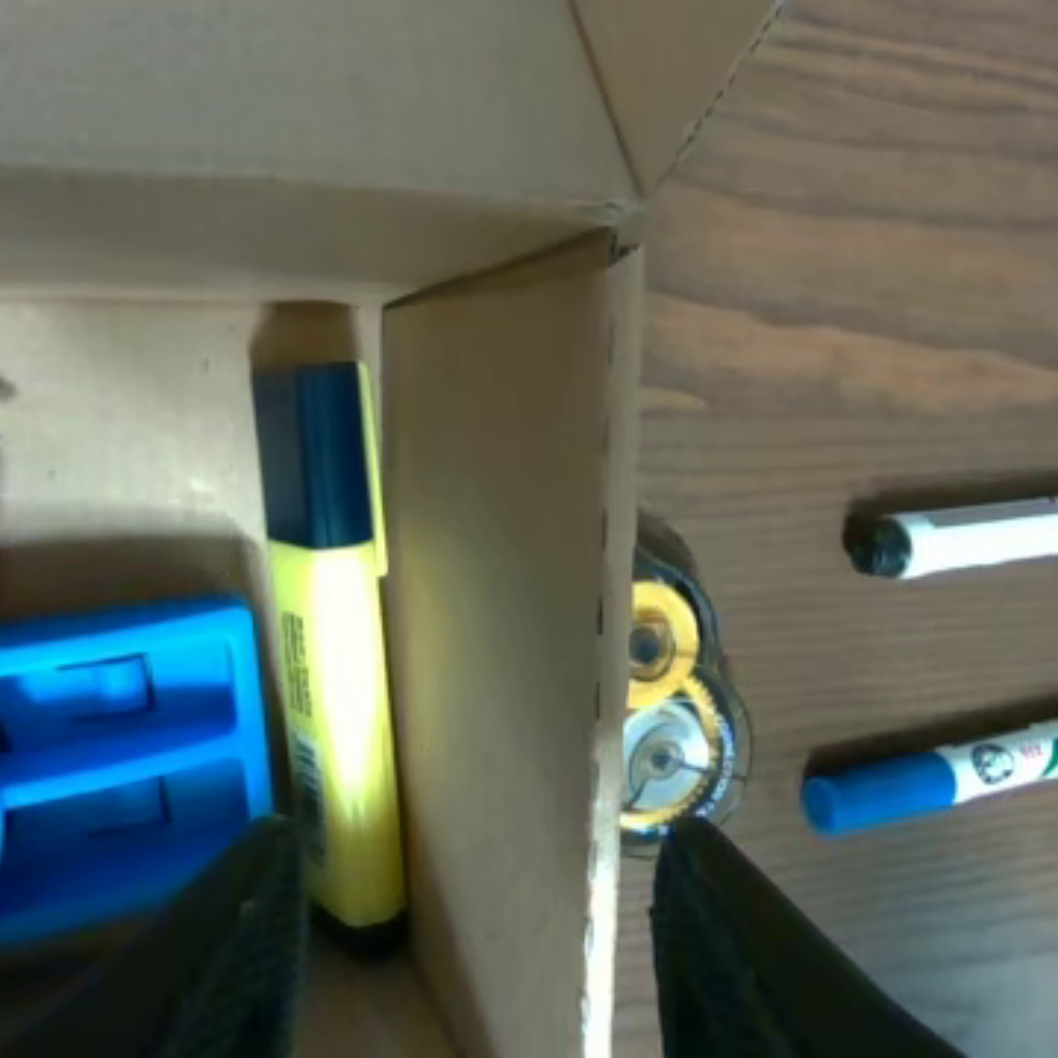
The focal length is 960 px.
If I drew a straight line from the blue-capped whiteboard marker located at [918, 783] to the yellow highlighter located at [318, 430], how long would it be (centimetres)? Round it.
Looks like 18 centimetres.
